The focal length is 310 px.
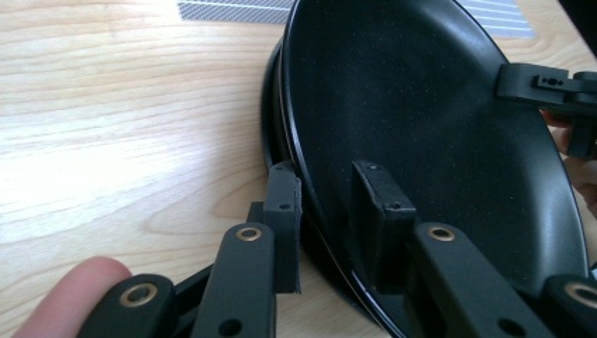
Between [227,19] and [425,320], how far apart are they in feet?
0.614

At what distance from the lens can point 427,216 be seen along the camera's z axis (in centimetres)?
16.6

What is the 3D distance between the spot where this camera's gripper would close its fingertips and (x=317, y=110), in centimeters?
3.8

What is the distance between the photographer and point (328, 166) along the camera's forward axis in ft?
0.401

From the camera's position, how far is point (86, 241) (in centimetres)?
11.8

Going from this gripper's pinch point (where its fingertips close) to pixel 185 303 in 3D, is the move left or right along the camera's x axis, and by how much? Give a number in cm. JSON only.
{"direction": "left", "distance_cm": 3.4}

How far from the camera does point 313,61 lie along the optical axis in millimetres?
140

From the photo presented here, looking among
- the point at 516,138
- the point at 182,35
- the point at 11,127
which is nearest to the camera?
the point at 11,127

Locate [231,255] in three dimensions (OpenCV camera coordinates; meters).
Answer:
(-0.014, 0.018, 0.063)

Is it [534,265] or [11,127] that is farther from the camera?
[534,265]

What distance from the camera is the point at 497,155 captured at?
201 mm

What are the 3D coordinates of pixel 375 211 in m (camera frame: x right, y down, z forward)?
(0.020, 0.011, 0.079)

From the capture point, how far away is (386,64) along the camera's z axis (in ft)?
0.588

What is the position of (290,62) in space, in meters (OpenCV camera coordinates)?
(-0.003, -0.039, 0.112)

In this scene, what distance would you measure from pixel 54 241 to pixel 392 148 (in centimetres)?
15.7

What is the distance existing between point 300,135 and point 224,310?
0.063 m

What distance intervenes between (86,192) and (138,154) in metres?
0.026

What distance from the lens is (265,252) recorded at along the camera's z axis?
0.064m

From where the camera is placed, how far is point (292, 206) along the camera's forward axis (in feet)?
0.250

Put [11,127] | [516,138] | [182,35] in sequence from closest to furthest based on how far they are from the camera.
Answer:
1. [11,127]
2. [182,35]
3. [516,138]

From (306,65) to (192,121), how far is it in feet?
0.211

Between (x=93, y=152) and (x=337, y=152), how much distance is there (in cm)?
10.5

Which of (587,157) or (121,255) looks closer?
(121,255)

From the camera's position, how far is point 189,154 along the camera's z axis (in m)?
0.148

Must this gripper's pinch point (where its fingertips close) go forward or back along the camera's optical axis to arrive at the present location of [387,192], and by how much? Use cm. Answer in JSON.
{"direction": "back", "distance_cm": 3.1}

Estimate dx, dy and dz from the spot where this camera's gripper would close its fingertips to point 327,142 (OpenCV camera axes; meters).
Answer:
(0.003, -0.019, 0.016)

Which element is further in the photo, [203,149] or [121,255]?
[203,149]
